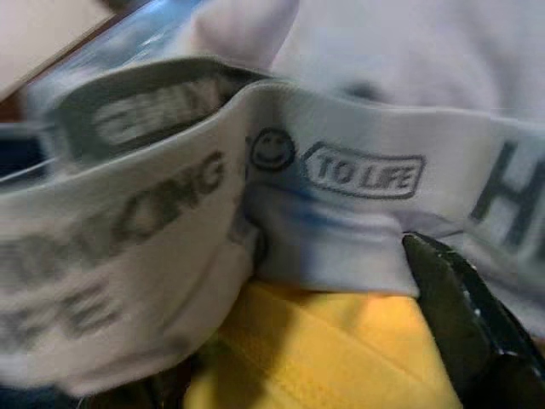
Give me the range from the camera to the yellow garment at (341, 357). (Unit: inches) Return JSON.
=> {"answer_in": 3.0}
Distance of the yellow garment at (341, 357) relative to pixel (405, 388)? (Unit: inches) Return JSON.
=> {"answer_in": 0.6}
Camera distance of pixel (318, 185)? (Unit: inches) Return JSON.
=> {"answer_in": 3.6}
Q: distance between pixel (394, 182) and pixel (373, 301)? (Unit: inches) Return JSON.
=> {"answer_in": 1.3}
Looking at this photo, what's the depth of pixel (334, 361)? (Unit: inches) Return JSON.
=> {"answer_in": 2.9}
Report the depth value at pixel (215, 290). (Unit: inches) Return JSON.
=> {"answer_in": 2.9}
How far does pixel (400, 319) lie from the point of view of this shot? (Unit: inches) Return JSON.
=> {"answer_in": 3.2}
